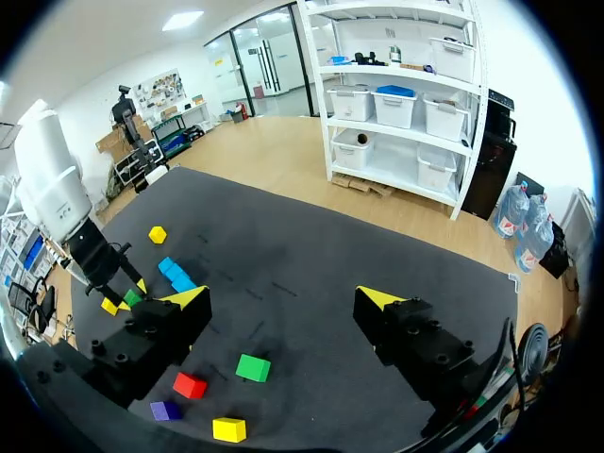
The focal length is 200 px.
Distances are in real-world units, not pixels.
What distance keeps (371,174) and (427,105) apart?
680 mm

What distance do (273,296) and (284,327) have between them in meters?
0.053

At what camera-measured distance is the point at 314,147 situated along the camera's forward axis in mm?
2213

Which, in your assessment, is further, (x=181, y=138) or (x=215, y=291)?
(x=181, y=138)

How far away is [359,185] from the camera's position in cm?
149.9

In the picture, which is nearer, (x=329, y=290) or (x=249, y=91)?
(x=329, y=290)

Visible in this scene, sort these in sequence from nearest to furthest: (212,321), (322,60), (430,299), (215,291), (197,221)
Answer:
(430,299) → (212,321) → (215,291) → (197,221) → (322,60)

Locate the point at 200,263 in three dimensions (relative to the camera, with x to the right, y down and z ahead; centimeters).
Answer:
(-17.1, 8.5, 35.2)

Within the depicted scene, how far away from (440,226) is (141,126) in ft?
13.520

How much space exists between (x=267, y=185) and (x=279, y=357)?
170.1cm

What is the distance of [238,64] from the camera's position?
2975mm

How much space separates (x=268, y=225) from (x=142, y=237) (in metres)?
0.383

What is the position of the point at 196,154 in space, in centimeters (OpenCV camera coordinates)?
(-152.6, -108.3, 291.6)

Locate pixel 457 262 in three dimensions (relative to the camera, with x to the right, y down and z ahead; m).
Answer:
(0.280, 0.072, 0.239)

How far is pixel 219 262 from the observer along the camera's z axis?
13.62 inches

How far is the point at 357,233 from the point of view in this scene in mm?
334

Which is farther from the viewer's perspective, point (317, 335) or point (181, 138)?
point (181, 138)

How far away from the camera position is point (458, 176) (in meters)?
1.131

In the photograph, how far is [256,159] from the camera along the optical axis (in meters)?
2.271

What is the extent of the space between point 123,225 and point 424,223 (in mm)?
1632

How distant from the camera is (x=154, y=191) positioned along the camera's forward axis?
0.647 m

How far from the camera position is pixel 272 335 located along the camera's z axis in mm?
236

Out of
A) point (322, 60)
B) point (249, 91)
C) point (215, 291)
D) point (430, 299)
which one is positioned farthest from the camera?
point (249, 91)
